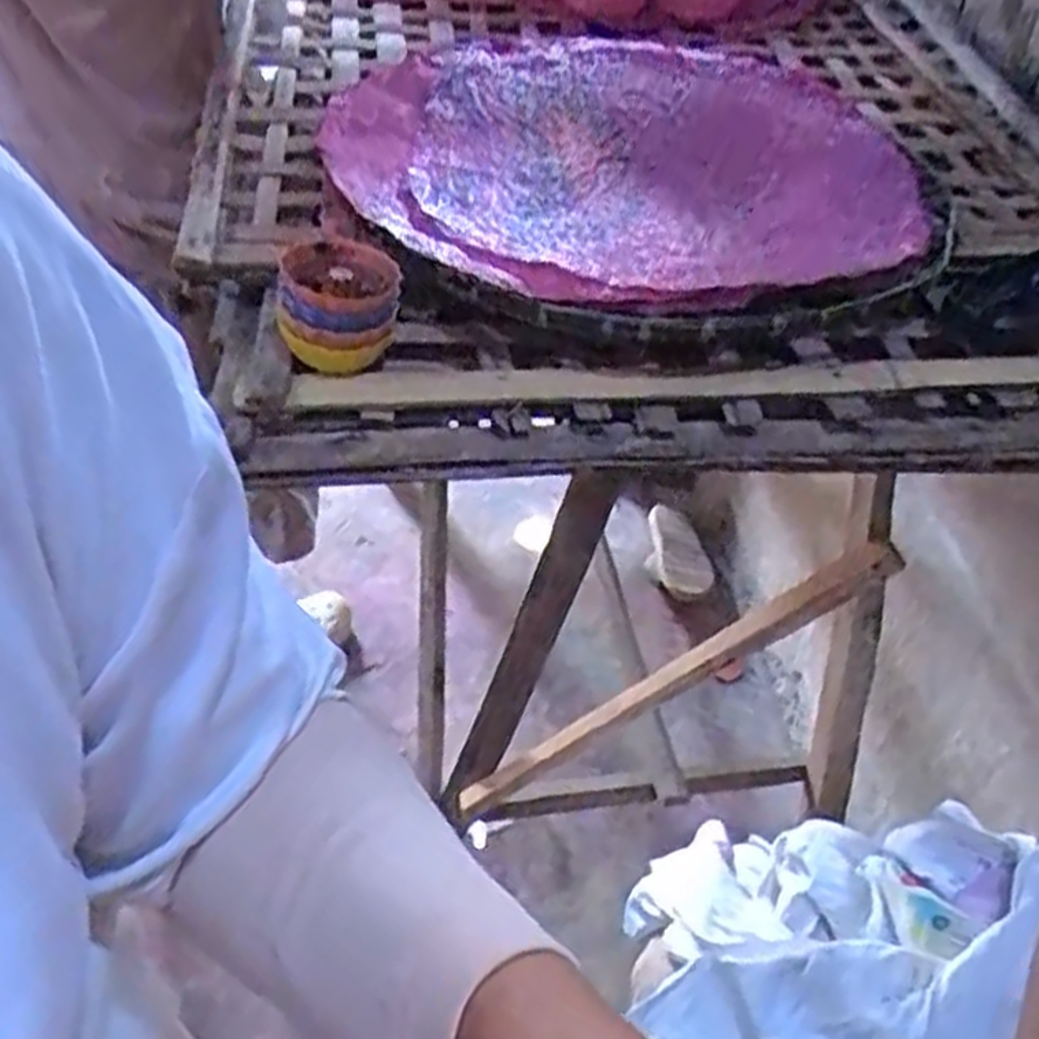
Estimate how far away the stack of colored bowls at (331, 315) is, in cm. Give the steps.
Endpoints: (338, 238), (338, 375)
Real size: about 7.4 cm
Size in the image = 375 - 238 = 137 px
Focal length: about 1010 px
Depth = focal length * real size / size in the image = 1010 * 7.4 / 137 = 54.6 cm
